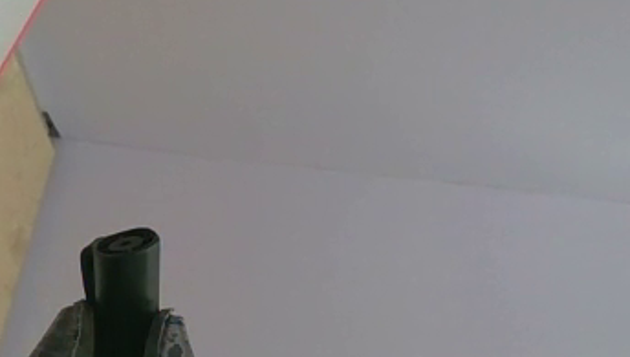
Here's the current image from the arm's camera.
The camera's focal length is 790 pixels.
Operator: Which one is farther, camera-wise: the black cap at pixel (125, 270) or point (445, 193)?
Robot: Point (445, 193) is further.
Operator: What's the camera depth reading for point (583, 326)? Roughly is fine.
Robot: The camera is 952mm from point (583, 326).
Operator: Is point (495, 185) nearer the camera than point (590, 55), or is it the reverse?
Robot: Point (590, 55) is closer.
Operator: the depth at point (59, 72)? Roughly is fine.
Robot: The camera is 901mm from point (59, 72).
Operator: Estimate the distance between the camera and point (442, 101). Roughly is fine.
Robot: Its depth is about 884mm.
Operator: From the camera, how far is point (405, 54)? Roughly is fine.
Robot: Estimated at 820mm.
